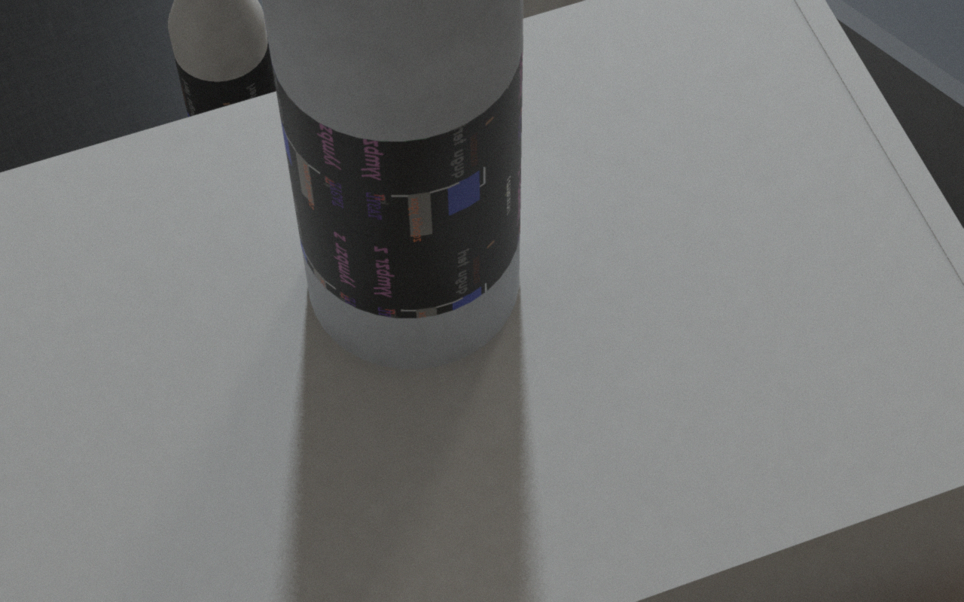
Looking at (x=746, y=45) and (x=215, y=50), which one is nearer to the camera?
(x=746, y=45)

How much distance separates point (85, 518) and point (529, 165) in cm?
24.1

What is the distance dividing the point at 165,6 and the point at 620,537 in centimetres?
77.2

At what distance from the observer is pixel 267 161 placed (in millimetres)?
838

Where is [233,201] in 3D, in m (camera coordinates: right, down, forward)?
(-0.106, -0.043, 0.827)

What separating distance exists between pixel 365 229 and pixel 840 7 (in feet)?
1.827

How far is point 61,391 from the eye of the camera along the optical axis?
2.555ft

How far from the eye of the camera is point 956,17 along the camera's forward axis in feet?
4.524

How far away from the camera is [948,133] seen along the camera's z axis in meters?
1.156

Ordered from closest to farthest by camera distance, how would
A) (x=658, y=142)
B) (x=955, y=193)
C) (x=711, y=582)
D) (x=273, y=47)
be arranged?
(x=273, y=47), (x=711, y=582), (x=658, y=142), (x=955, y=193)

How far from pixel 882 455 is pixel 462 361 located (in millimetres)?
171

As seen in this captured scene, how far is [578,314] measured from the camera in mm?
796

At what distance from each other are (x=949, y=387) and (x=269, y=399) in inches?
10.71

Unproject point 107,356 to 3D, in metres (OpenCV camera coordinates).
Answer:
(-0.152, 0.022, 0.787)

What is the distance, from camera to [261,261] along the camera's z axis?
811mm

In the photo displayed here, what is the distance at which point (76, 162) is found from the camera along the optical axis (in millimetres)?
838

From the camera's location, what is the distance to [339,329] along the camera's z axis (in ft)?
2.550

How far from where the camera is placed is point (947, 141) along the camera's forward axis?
1161 mm

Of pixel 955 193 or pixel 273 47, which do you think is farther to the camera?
pixel 955 193

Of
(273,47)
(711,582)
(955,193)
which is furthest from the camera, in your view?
(955,193)

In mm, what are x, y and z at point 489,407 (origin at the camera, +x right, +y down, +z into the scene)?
(3, 43, 773)

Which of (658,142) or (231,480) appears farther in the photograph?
(658,142)

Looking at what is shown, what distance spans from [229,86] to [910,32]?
490mm
